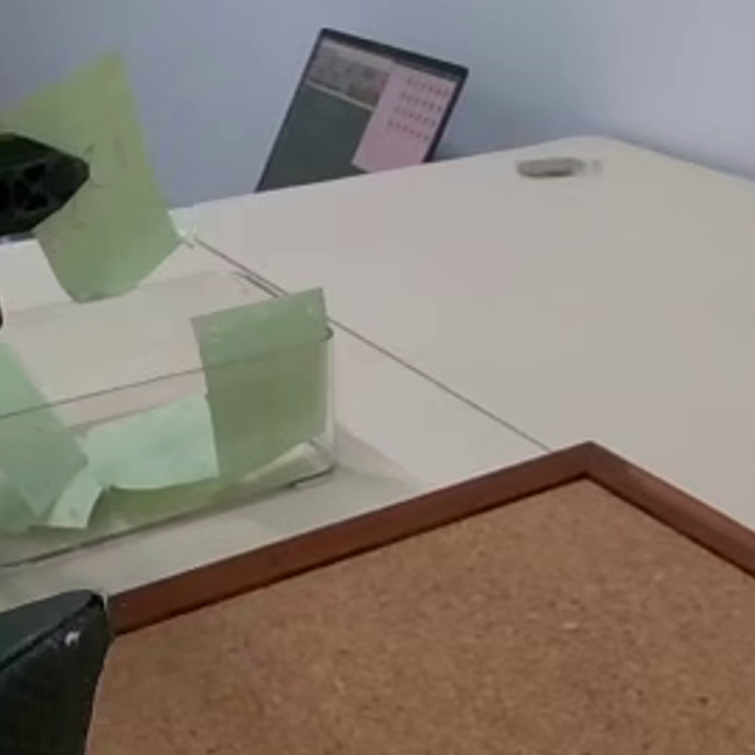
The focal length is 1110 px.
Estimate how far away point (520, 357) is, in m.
0.504
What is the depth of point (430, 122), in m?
0.953
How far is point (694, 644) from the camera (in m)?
0.299
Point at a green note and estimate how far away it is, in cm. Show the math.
Pixel: (113, 234)
Endpoints: (57, 85), (128, 286)
Size in the image = √((128 − 57)² + (286 − 85)²) = 213 px
Actual size ≈ 6.6 cm
Distance = focal length × actual size ÷ size in the image = 1110 × 6.6 ÷ 213 = 34.4 cm
